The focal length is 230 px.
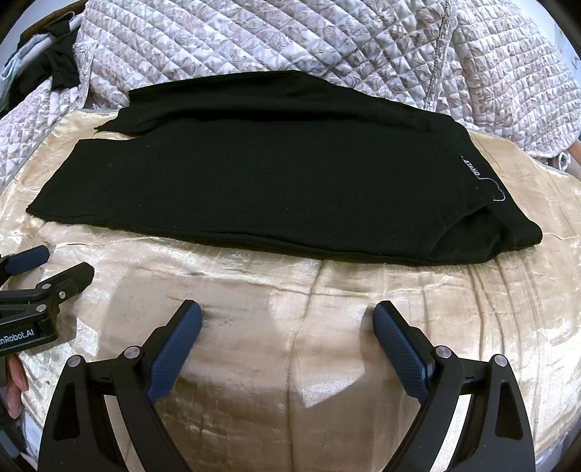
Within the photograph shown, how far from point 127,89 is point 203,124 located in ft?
1.001

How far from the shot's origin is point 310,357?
3.70 inches

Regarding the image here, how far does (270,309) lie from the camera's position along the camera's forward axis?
11.0cm

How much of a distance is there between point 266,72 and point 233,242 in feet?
1.075

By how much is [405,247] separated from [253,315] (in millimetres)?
95

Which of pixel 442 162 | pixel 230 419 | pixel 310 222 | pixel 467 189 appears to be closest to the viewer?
pixel 230 419

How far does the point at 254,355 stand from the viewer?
94 millimetres

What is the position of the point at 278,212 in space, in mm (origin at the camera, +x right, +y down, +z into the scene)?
(-8, -16, 150)

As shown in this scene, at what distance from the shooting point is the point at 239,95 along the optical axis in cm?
32.4

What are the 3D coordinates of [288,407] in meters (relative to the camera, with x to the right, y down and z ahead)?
(-0.001, 0.072, 0.078)

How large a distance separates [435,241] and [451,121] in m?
0.253

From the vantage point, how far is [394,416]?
0.238 ft

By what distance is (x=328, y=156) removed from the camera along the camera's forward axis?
19.6 centimetres

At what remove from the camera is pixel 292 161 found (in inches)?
7.54

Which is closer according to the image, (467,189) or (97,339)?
(97,339)

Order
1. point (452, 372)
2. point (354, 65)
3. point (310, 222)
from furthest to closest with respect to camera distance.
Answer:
point (354, 65) > point (310, 222) > point (452, 372)

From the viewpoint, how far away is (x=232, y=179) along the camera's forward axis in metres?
0.177

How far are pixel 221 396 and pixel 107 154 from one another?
33.1 centimetres

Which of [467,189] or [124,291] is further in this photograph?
[467,189]

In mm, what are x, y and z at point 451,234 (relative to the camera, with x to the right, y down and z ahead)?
(115, -2, 137)

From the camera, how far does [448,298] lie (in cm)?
11.2

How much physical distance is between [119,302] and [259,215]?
0.105 meters

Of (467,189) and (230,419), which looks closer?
(230,419)
